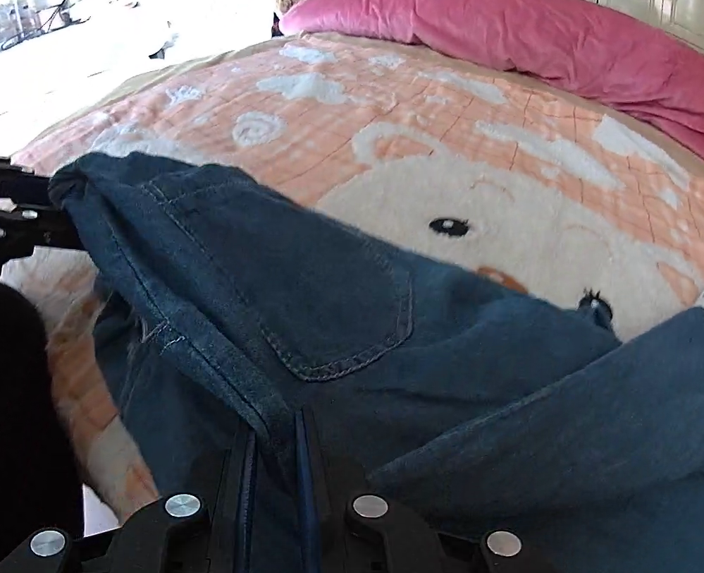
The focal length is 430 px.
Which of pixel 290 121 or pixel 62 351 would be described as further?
pixel 290 121

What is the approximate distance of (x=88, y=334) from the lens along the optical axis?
221mm

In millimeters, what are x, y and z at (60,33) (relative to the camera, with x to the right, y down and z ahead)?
(-841, -818, 949)

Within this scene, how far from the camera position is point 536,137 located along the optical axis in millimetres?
457

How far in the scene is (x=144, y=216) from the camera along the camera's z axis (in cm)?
15.3

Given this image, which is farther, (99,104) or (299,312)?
(99,104)

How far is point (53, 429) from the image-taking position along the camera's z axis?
0.640 ft

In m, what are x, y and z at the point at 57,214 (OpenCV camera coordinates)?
(-0.127, -0.035, 0.157)

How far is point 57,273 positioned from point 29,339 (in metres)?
0.06

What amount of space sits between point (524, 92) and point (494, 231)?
0.41 m

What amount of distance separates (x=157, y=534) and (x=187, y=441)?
0.327 ft

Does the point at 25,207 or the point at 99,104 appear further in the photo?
the point at 99,104

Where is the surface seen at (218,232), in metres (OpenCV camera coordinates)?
(-0.054, -0.023, 0.173)

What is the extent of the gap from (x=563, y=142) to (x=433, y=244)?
0.981 feet

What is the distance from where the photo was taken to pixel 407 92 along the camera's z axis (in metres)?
0.54

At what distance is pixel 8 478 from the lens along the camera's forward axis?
15.6 centimetres

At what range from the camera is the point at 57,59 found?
97.6 centimetres

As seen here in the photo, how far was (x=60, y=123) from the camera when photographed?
0.46 m

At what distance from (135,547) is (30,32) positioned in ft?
5.64

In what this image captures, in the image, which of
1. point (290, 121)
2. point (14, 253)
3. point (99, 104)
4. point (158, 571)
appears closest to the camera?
point (158, 571)

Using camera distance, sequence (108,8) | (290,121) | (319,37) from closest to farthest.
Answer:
1. (290,121)
2. (319,37)
3. (108,8)

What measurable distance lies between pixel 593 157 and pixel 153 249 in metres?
0.47

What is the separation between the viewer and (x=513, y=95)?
57.9 centimetres
